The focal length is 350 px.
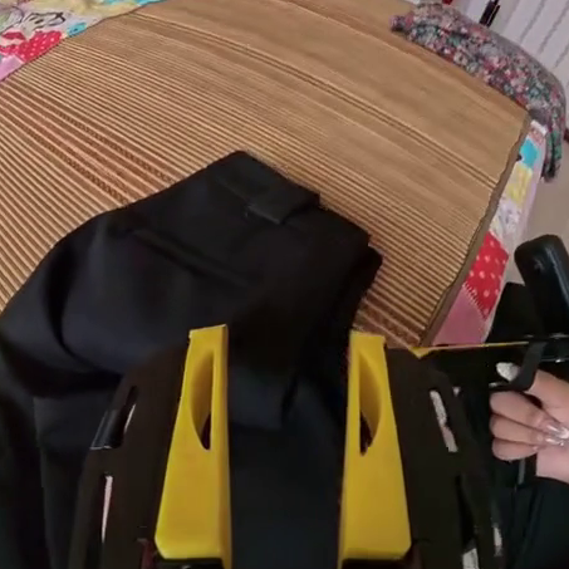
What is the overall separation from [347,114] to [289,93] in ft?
0.306

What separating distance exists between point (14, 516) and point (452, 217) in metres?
0.549

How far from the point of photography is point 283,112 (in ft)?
1.565

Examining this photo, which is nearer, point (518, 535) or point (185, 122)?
point (518, 535)

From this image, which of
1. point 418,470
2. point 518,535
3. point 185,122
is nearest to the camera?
point 418,470

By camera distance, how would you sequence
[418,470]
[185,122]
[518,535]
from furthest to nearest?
[185,122] > [518,535] > [418,470]

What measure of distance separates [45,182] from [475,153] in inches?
23.89

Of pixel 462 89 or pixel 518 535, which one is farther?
pixel 462 89

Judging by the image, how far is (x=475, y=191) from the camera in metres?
0.447

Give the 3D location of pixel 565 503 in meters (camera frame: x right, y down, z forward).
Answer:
(0.328, 0.239, 0.275)

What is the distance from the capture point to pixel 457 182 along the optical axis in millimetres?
450

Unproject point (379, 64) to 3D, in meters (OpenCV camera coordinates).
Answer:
(0.174, -0.420, 0.592)

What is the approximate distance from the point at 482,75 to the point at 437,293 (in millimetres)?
606

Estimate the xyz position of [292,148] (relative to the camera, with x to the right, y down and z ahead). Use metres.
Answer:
(0.009, -0.174, 0.439)

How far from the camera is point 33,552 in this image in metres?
0.182

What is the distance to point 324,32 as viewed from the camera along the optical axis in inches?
25.09

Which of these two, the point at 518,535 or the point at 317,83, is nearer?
the point at 518,535

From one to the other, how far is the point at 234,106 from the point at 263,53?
182 mm

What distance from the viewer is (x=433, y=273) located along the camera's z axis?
367mm

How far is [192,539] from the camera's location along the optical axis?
5.5 centimetres

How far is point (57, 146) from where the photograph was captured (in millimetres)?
414

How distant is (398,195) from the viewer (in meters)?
0.420

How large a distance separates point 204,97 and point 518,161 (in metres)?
0.518
